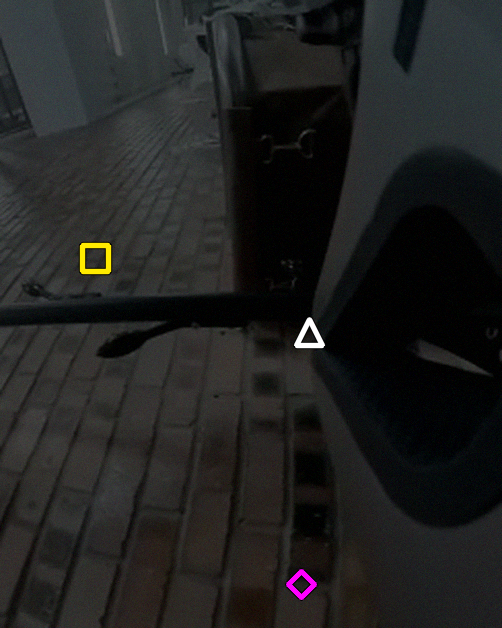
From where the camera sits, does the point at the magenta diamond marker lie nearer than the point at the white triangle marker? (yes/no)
yes
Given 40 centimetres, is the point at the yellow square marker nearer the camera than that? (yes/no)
no
